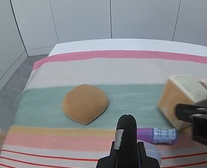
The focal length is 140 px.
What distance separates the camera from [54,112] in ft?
0.692

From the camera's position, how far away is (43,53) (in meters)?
1.323

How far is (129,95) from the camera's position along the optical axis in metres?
0.222

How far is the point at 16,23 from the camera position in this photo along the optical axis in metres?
1.118

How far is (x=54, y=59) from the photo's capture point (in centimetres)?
32.9

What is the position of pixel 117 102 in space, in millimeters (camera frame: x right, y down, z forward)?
(21, 27, 213)

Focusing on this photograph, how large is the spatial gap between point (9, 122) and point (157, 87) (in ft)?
3.101

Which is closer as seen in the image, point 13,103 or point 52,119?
point 52,119

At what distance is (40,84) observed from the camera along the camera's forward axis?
266 mm

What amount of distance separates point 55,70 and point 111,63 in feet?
0.385

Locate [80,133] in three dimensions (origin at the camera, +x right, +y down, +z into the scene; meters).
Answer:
(-0.031, 0.064, 0.181)

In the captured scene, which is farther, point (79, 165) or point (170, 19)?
point (170, 19)

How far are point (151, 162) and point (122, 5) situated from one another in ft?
3.358

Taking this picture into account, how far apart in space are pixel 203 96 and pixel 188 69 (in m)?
0.148

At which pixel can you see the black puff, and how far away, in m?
[127, 146], 0.083 m

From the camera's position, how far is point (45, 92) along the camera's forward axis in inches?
9.78

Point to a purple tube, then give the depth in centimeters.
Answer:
(157, 135), 14.8 centimeters

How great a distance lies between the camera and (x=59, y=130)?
0.614 feet

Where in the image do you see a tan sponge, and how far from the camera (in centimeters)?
(86, 107), 19.8 centimeters
